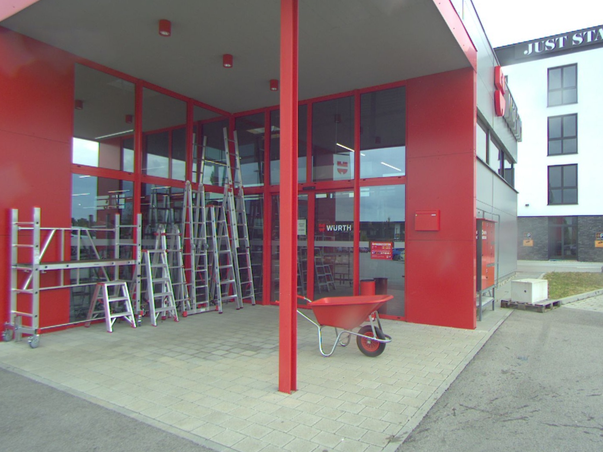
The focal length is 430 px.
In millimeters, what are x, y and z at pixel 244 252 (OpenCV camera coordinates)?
(-1181, 529, 8851)

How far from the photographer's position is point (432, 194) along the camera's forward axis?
697 cm

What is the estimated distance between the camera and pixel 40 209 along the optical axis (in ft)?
19.9

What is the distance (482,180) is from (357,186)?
16.6 feet

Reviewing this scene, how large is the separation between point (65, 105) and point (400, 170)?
5310 mm

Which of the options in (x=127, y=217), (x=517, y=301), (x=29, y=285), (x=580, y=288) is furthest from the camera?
(x=580, y=288)

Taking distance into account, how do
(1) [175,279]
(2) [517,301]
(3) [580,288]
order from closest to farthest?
(1) [175,279], (2) [517,301], (3) [580,288]

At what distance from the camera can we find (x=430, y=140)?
7.01 meters

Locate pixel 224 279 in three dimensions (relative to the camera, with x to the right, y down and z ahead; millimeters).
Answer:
(-1637, 1081, 9051)

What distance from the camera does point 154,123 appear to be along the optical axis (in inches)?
418

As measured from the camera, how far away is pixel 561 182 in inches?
1111

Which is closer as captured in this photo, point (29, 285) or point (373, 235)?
point (29, 285)

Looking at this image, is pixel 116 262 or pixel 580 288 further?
pixel 580 288

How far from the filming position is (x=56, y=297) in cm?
628

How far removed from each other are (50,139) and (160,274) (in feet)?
8.33

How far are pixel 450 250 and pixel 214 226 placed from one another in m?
4.37

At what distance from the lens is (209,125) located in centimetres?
1070

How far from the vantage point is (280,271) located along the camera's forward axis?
3.98 meters

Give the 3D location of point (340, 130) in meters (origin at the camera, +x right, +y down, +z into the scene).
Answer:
(1.01, -2.36, 11.00)

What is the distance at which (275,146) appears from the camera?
3.97m

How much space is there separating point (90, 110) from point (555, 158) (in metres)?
28.6

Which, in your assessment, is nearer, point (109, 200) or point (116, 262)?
point (116, 262)

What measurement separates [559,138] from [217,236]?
27.8m
